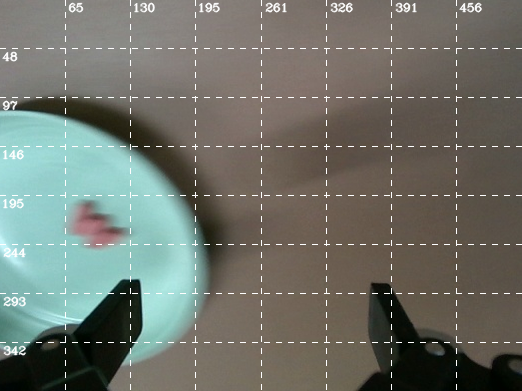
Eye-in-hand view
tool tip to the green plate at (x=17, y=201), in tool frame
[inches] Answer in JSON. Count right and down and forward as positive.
{"right_in": -6.8, "down_in": -0.8, "forward_in": 4.1}
